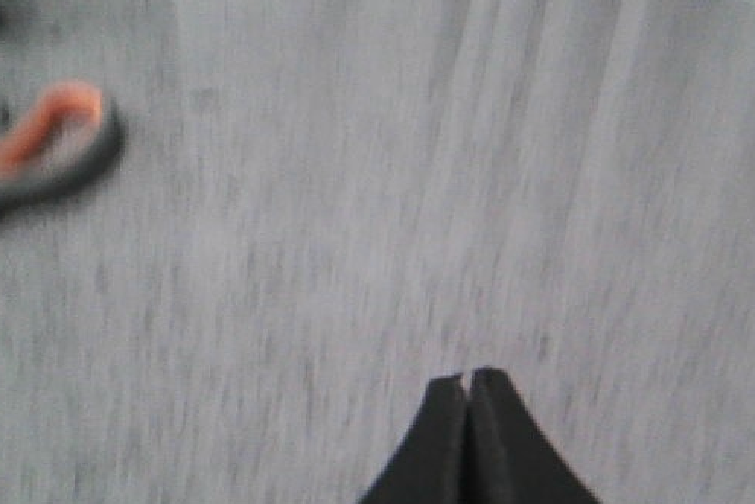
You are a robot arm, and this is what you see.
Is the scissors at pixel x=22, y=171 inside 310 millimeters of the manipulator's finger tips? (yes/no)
Yes.
